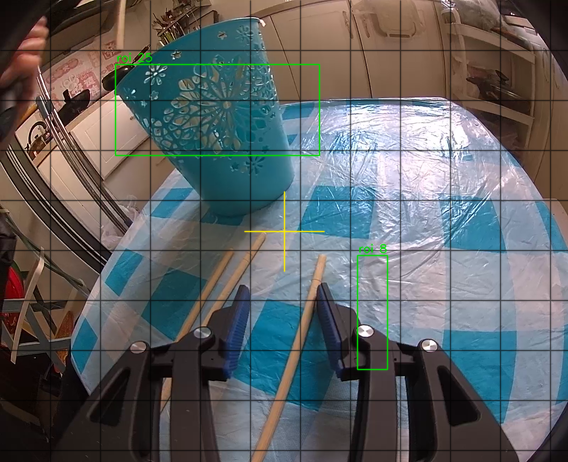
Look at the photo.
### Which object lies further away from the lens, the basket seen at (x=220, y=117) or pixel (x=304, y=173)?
pixel (x=304, y=173)

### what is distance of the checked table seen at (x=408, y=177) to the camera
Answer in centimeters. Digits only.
16.7

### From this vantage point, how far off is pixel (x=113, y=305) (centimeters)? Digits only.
17.5

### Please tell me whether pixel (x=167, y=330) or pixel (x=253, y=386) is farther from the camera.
pixel (x=167, y=330)

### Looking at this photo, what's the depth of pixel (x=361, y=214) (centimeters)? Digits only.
15.9

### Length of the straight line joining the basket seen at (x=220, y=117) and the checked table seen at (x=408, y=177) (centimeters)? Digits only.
16.1

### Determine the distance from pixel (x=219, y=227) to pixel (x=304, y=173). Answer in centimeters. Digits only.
10.0

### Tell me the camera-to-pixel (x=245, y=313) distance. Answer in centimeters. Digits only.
11.3

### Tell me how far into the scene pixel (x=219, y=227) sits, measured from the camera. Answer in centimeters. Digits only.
20.0

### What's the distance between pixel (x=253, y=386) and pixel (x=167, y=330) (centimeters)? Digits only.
8.4

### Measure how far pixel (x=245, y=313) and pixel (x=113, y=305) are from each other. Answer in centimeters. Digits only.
17.9

